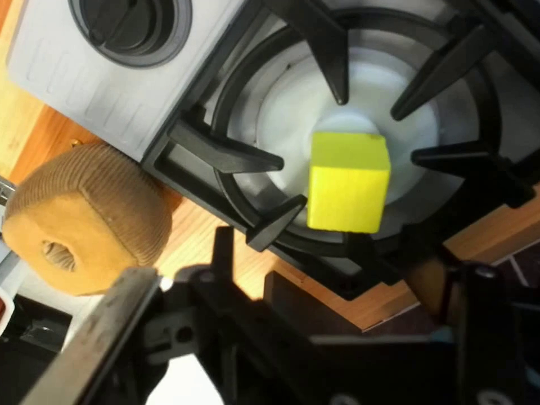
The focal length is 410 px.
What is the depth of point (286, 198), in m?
0.192
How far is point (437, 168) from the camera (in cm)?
15.6
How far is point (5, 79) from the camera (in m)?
0.200
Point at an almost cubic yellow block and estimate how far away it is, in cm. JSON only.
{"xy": [349, 183], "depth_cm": 14.8}
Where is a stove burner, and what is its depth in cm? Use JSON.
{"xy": [372, 82], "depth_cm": 15.3}
